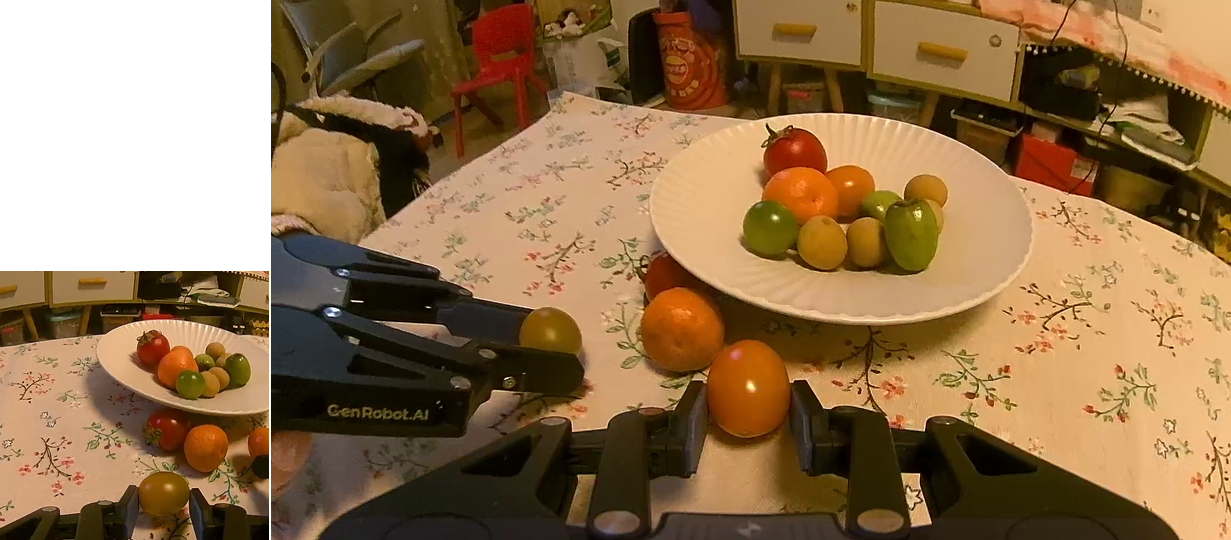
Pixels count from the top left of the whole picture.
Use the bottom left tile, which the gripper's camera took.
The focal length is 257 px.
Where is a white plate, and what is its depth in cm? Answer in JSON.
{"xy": [260, 394], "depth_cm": 24.4}
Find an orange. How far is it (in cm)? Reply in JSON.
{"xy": [205, 448], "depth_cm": 18.5}
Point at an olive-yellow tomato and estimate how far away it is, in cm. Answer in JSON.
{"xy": [164, 493], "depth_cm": 14.3}
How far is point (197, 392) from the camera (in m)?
0.233
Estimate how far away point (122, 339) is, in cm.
28.6
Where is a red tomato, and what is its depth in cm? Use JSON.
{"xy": [153, 347], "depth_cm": 25.7}
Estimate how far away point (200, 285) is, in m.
1.097
